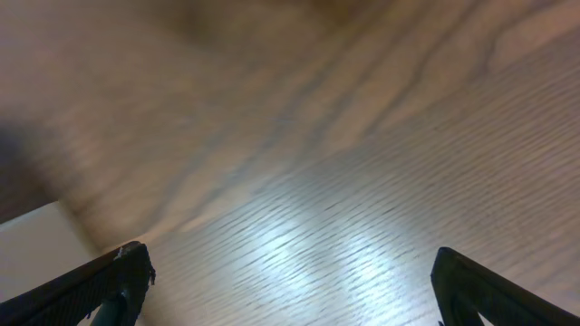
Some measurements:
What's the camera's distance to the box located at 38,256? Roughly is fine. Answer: Roughly 0.18 m from the viewpoint.
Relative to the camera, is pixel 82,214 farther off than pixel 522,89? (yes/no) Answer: Yes
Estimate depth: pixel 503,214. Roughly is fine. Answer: It's roughly 0.19 m from the lens.
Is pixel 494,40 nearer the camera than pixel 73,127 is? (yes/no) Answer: Yes
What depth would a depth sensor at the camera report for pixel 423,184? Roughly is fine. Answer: 0.19 m.
